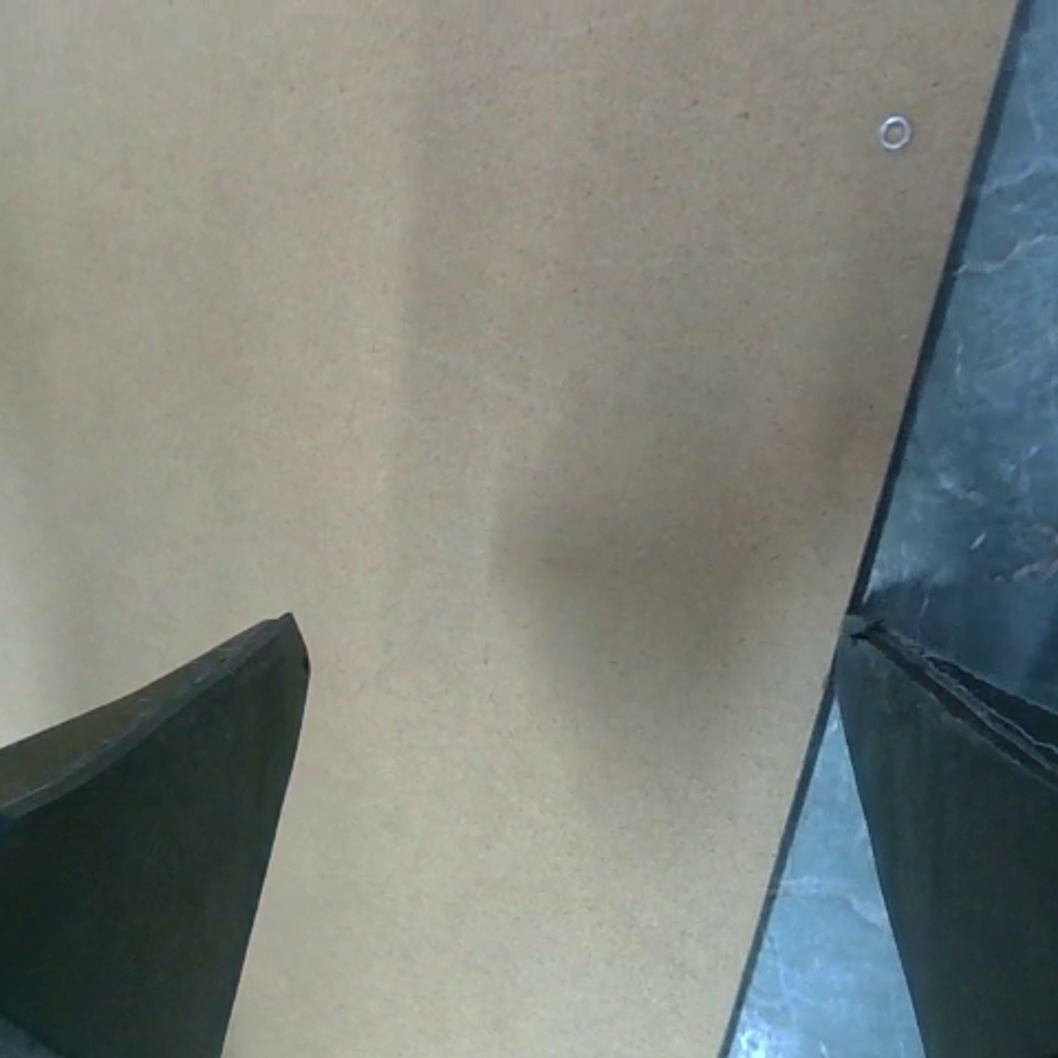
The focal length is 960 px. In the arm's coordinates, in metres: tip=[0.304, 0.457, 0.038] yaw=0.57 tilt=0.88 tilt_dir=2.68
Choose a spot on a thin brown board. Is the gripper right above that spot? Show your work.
Thin brown board: pixel (404, 303)
Where the gripper would land: (646, 604)
Offset right in the image ≈ -0.053 m
Offset up in the image ≈ 0.055 m
Image right, in the arm's axes = (cos(yaw), sin(yaw)) = (cos(0.57), sin(0.57)) = (0.842, 0.540)
Image up, in the arm's axes = (-sin(yaw), cos(yaw)) = (-0.540, 0.842)
Move = offset right · image right + offset up · image up = -0.053 · (0.842, 0.540) + 0.055 · (-0.540, 0.842) = (-0.074, 0.018) m
Goal = tip + move = (0.304, 0.457) + (-0.074, 0.018) = (0.230, 0.475) m
Length of the move = √((-0.074)² + 0.018²) = 0.076 m
Lined up (within 0.02 m)? 0.076 ≥ 0.02, so no
